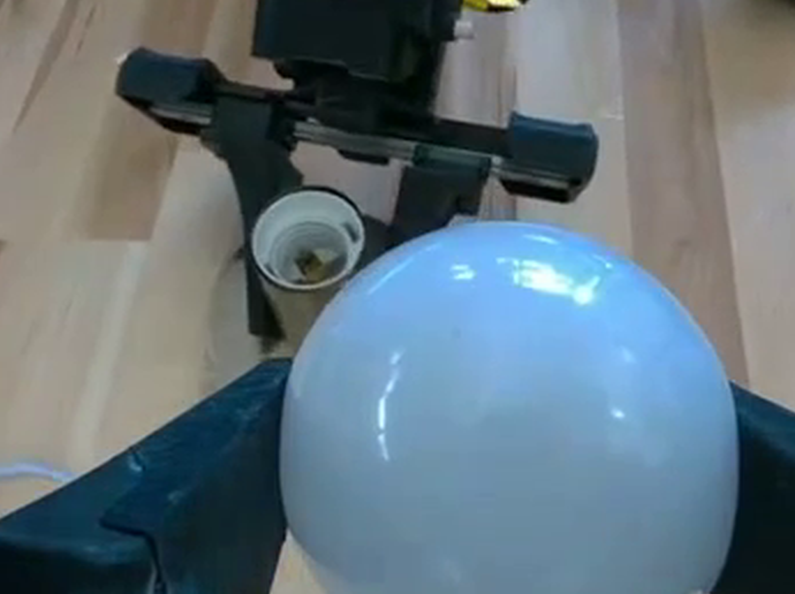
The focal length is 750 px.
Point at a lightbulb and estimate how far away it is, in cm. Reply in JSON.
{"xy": [503, 450], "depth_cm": 7.8}
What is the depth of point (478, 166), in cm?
26.9
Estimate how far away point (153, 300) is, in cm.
33.1
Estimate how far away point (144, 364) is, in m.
0.317
